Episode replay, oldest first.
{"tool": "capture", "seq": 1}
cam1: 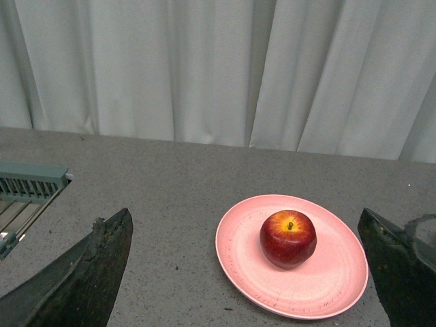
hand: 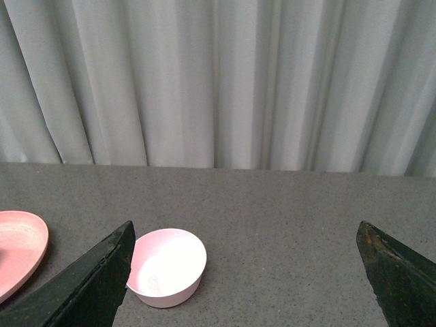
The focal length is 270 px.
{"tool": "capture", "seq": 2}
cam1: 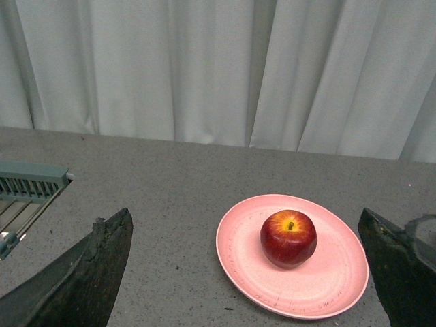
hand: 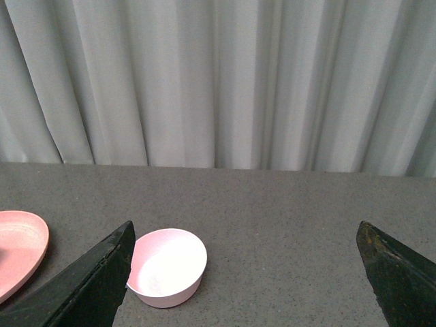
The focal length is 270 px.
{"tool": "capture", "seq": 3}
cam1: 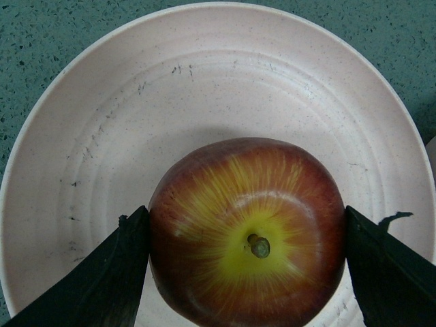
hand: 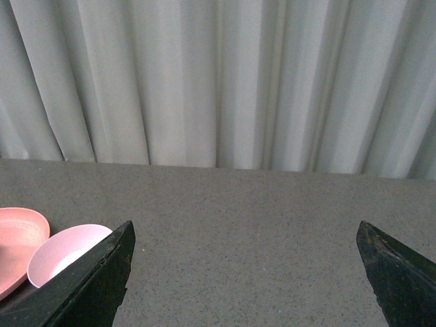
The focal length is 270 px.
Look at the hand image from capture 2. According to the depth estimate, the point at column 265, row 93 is 63.1 centimeters from the camera.
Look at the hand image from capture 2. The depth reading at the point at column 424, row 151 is 67.4 centimeters.
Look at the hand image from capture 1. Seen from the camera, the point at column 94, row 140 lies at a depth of 69.4 centimeters.
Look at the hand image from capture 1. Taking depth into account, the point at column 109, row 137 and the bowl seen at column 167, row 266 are 37.6 centimeters apart.
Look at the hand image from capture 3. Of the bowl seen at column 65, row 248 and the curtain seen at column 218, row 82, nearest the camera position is the bowl.
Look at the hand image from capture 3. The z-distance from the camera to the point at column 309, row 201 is 59.0 centimeters.
